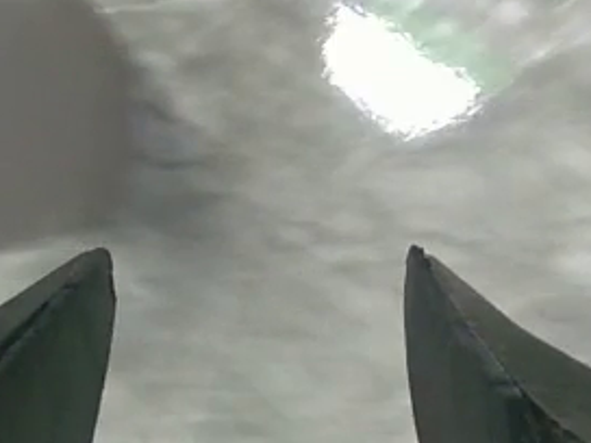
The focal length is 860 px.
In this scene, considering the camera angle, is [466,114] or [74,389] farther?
[466,114]

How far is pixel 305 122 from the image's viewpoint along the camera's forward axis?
0.272 metres

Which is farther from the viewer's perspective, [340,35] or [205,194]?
[205,194]

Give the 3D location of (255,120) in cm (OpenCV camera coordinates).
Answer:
(-1.3, -3.4, 28.2)

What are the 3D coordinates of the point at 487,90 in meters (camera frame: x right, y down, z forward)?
(0.054, -0.037, 0.238)

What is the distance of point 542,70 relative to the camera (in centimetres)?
22.8

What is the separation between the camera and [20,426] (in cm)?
10.1

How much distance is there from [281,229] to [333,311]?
32 millimetres

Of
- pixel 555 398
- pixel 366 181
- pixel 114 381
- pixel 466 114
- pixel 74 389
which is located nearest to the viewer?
pixel 555 398

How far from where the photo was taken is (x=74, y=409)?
12.6 cm

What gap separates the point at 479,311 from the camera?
115 mm

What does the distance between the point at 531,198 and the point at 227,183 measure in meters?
0.105

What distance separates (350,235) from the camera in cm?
27.3

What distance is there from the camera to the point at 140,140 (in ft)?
1.023

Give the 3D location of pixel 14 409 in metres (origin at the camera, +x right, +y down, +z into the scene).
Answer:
(-0.032, 0.022, 0.099)

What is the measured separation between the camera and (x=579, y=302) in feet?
0.785

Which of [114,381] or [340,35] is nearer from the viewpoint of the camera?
[340,35]

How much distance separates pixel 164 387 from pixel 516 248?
0.156m

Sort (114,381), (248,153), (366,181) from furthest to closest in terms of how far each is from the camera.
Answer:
(114,381) → (248,153) → (366,181)

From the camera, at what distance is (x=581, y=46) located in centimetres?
22.2

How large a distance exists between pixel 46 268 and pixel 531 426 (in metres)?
0.306

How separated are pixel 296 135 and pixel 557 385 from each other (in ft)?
0.632
